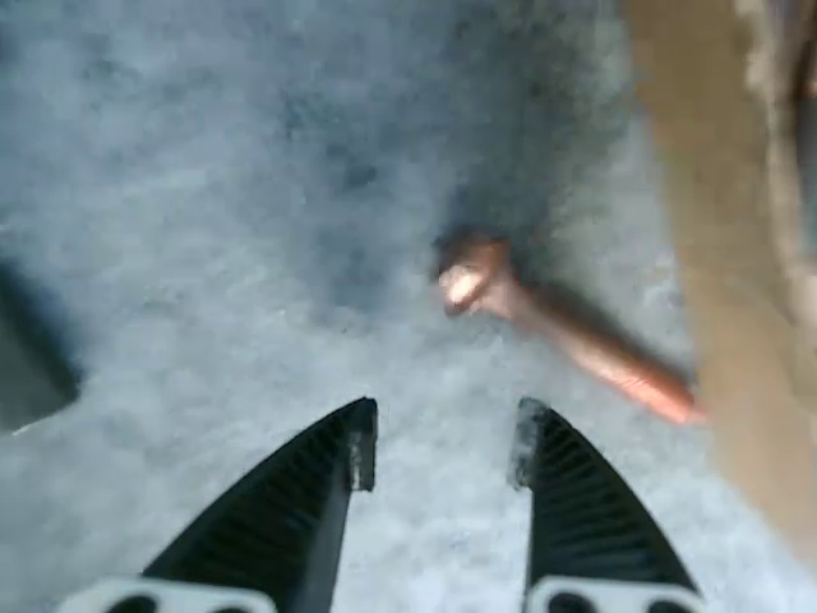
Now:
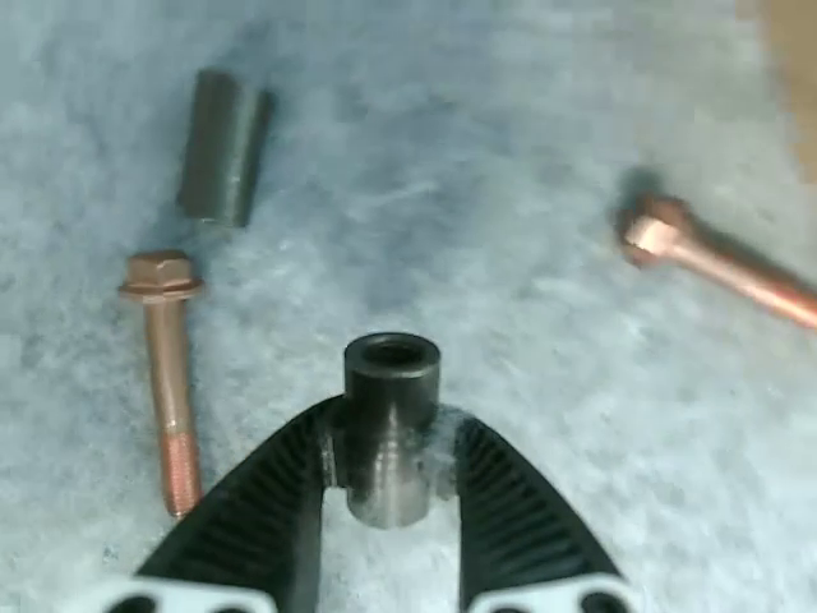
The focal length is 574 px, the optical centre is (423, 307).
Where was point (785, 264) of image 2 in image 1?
[634, 331]
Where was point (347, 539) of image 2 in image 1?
[93, 569]
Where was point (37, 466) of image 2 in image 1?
out of view
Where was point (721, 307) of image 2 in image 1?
[553, 369]
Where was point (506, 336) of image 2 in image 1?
[294, 371]
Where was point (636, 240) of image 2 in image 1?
[444, 289]
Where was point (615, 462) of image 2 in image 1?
[414, 521]
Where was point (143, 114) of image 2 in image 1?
out of view
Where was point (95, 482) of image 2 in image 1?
out of view
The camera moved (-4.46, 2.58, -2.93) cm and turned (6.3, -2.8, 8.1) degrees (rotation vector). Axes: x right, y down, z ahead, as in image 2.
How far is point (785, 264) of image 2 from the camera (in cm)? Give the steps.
Match in image 1: (634, 331)
Lens distortion: small
Without the rotation = (634, 331) rotated by (-6.3, 2.8, -8.1) degrees = (674, 363)
Disparity in x = 674 − 785 = -111 px
Pixels from centre = 674 − 423 = 251 px
Depth = (focal length × move right − pixels from centre × move ahead) ÷ disparity = (574 × (-4.46) − 251 × (-2.93)) ÷ (-111) = (-2560.04 − (-735.43)) ÷ (-111) = -1824.61 ÷ (-111) = 16.4 cm
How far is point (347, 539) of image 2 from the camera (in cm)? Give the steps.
Match in image 1: (93, 569)
Lens distortion: small
Without the rotation = (93, 569) rotated by (-6.3, 2.8, -8.1) degrees = (156, 686)
Disparity in x = 156 − 347 = -191 px
Pixels from centre = 156 − 423 = -267 px
Depth = (focal length × move right − pixels from centre × move ahead) ÷ disparity = (574 × (-4.46) − (-267) × (-2.93)) ÷ (-191) = (-2560.04 − 782.31) ÷ (-191) = -3342.35 ÷ (-191) = 17.5 cm
